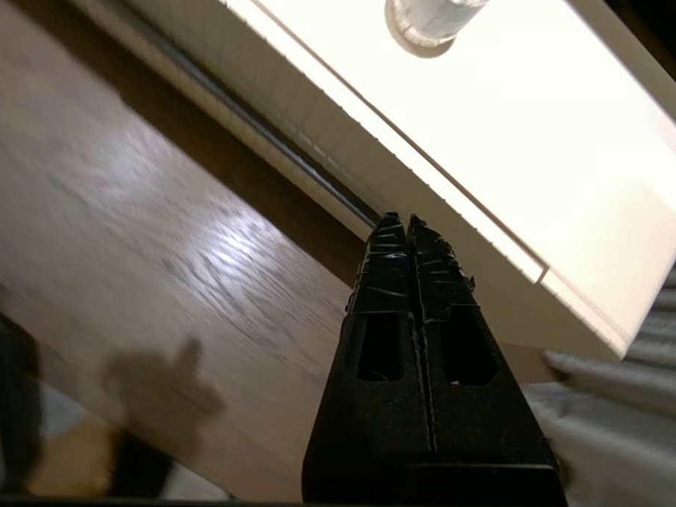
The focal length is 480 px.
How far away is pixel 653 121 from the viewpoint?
1.640 feet

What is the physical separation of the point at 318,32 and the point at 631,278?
384 millimetres

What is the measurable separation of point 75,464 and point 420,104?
71.5 cm

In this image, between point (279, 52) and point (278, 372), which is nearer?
point (279, 52)

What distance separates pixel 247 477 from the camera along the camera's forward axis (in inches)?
31.03

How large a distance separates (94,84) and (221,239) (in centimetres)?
31.4

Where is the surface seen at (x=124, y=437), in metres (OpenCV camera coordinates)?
(-0.331, 0.286, 0.744)

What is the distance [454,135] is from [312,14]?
161 mm

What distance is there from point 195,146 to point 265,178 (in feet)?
0.408

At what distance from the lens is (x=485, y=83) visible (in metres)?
0.445

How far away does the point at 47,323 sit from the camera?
0.733 m

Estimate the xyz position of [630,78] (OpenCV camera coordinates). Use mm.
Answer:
(316, -190, 497)

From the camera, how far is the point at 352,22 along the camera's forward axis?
1.358ft

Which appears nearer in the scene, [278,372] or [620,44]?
[620,44]

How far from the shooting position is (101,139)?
0.770 m

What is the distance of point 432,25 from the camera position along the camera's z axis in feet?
1.314

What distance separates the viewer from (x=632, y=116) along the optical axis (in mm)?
492

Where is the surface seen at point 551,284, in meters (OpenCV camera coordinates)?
(0.202, 0.030, 0.438)

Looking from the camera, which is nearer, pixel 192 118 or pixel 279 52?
pixel 279 52

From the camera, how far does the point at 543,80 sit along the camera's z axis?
464 mm

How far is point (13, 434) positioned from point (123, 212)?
363mm
